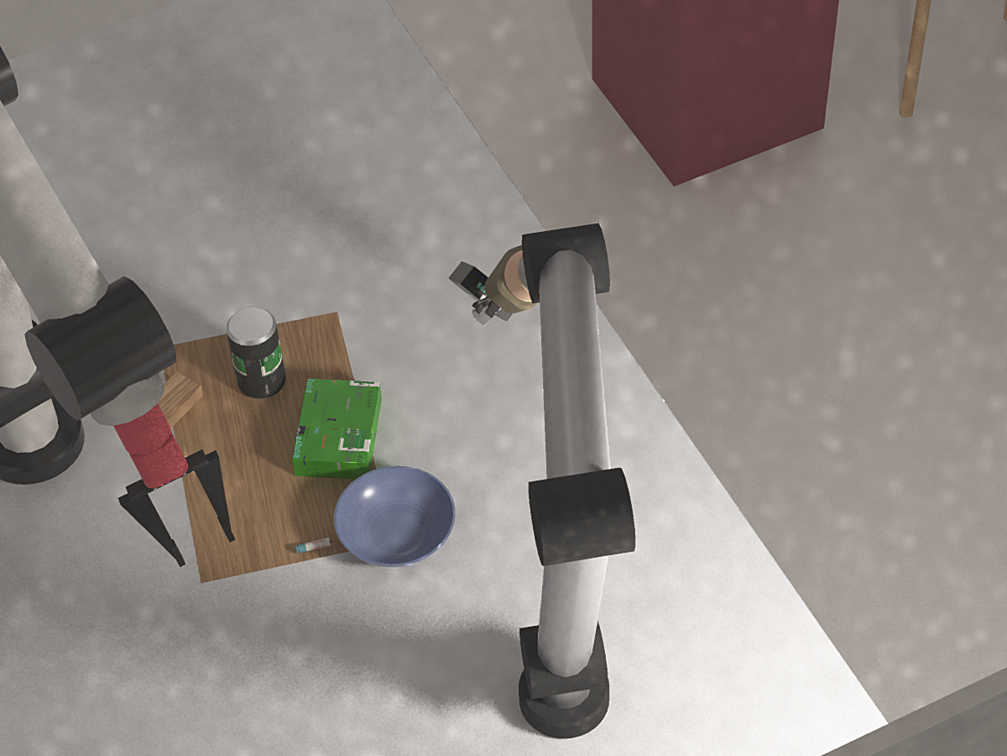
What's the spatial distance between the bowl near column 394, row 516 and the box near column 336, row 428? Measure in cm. 15
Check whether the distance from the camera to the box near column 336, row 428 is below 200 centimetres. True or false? false
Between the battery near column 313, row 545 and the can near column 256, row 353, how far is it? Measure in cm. 27
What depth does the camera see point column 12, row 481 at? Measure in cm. 279
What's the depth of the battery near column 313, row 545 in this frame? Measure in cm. 271
